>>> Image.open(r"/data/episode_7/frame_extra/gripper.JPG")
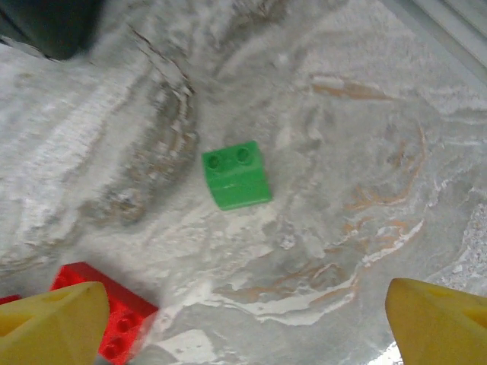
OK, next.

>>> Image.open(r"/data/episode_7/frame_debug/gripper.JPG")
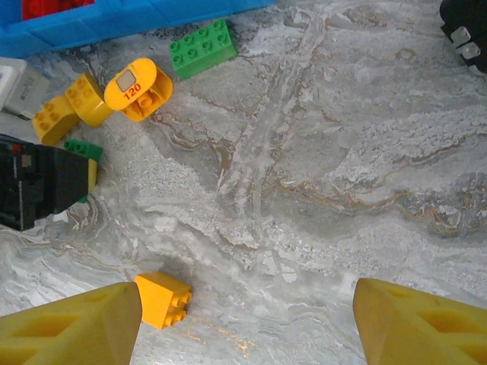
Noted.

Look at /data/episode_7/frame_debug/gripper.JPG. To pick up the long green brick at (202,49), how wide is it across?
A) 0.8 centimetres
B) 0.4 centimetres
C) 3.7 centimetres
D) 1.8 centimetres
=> C)
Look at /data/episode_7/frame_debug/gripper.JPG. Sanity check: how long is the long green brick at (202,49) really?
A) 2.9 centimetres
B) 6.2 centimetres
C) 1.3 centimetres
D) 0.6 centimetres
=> B)
